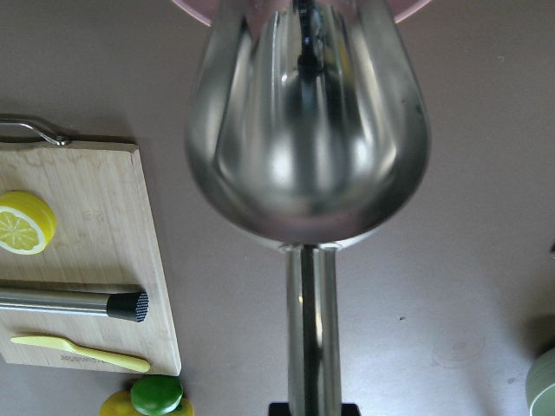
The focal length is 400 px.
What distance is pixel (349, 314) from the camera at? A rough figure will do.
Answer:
Depth: 46 cm.
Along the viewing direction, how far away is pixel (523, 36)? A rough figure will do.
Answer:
Approximately 29 cm.
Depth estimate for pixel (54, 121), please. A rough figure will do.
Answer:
The depth is 35 cm.
